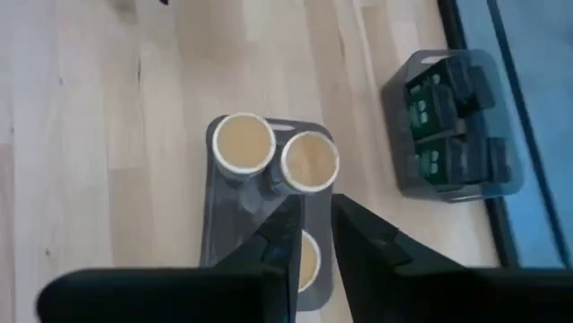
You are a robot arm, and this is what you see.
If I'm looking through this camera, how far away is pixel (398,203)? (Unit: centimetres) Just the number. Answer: 42
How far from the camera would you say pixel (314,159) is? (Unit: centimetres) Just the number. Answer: 28
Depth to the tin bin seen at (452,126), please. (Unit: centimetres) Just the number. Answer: 36
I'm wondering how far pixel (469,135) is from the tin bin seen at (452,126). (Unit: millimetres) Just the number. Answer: 27
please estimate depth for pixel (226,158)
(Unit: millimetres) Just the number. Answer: 266
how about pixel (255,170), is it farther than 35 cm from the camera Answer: no
